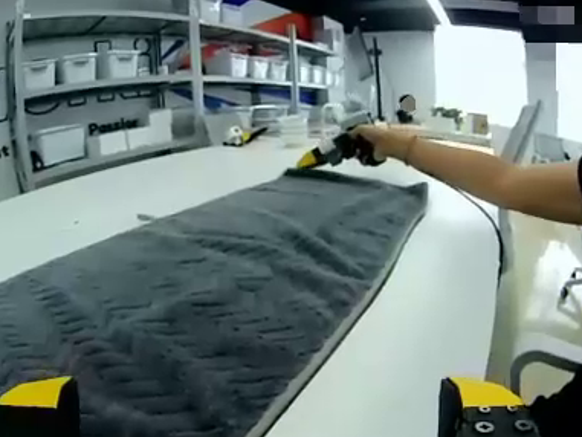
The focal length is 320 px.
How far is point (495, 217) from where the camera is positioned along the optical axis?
47.4 cm

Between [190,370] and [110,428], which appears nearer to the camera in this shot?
[110,428]

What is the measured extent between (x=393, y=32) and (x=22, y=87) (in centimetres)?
613.8

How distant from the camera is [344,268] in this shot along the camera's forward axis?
1.027ft

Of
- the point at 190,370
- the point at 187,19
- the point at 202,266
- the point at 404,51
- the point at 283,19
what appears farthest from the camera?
the point at 404,51

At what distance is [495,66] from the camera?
4.410 m

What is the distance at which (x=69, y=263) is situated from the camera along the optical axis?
0.316 m

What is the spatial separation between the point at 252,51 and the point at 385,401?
444.6 cm

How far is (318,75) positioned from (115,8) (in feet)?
9.375

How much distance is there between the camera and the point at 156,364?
0.181 m

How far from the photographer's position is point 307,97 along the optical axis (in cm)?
494.0

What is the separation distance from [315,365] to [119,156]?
2.371 metres

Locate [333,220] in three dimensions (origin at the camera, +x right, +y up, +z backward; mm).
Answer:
(57, -3, -430)

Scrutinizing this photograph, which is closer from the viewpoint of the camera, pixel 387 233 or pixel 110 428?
pixel 110 428

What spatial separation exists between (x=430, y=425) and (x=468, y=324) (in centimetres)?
11.0

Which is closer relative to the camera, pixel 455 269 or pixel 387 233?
pixel 455 269

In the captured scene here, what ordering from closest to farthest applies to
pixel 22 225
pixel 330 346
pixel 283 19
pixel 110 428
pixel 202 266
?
1. pixel 110 428
2. pixel 330 346
3. pixel 202 266
4. pixel 22 225
5. pixel 283 19

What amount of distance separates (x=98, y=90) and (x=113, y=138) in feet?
2.283

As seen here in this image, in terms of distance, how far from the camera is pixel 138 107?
2.729 meters

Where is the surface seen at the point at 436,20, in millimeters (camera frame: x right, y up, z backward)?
(2763, 3671, -4743)

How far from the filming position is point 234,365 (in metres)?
0.186

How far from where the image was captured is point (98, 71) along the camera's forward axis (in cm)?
196.7

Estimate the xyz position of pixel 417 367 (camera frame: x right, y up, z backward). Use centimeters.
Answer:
(8.6, -9.6, -18.7)
